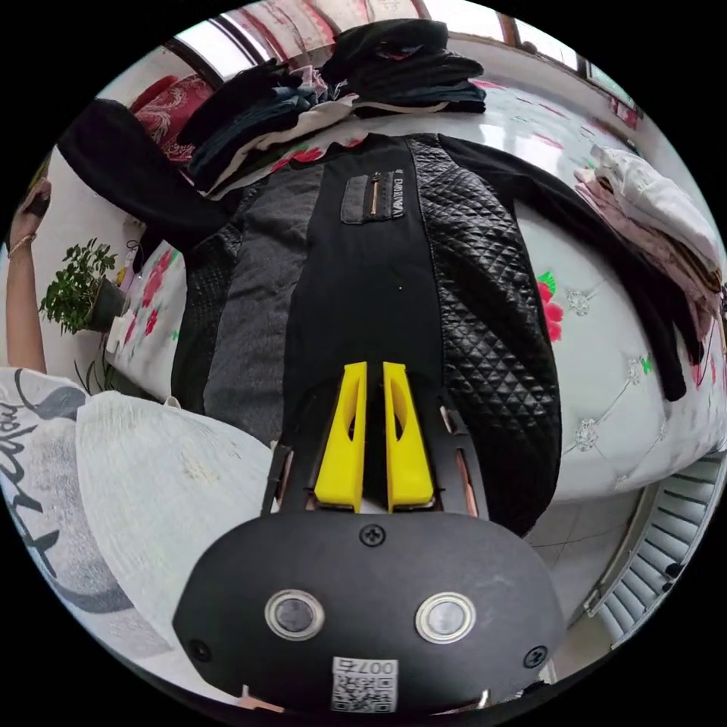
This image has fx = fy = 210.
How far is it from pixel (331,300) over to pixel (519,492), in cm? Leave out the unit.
30.1
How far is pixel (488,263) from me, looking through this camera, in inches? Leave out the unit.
7.6
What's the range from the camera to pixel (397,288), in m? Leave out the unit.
0.225
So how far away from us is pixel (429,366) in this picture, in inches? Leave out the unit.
8.0
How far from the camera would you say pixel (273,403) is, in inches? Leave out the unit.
9.6
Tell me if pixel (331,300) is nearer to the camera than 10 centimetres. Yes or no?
No.
